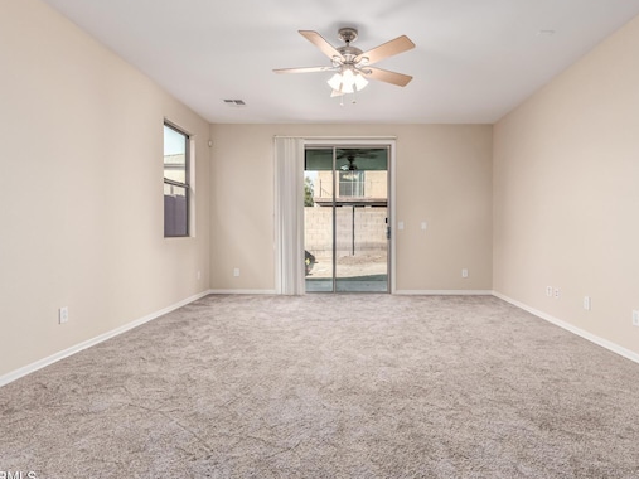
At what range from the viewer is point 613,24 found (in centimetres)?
268

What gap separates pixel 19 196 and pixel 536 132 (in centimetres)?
494

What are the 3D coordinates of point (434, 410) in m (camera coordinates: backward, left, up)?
(-1.95, -0.62, -0.92)

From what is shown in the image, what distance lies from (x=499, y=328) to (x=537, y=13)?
2787 mm

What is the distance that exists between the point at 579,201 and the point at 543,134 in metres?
1.07

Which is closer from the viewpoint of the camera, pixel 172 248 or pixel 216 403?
pixel 216 403

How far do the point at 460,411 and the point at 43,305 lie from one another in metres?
2.91

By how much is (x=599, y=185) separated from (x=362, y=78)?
2304 millimetres

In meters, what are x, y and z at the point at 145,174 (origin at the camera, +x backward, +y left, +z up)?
(-4.16, 1.87, 0.71)

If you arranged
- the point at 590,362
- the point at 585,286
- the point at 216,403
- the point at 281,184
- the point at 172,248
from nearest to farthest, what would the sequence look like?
the point at 216,403 < the point at 590,362 < the point at 585,286 < the point at 172,248 < the point at 281,184

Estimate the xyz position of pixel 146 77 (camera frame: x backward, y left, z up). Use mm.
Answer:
(-4127, 1851, 1759)

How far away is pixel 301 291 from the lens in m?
5.70

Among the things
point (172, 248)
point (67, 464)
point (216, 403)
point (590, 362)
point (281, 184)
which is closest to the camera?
point (67, 464)

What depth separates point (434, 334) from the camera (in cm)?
343

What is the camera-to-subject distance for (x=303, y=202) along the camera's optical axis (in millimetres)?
5696

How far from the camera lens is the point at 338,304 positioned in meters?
4.91

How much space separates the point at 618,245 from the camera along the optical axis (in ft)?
9.22

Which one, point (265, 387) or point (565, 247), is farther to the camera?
point (565, 247)

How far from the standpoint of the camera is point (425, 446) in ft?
5.30

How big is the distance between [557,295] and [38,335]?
4610 millimetres

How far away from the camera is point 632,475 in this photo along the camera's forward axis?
1.35 metres

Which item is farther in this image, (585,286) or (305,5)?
(585,286)

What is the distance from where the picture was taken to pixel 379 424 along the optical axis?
183cm
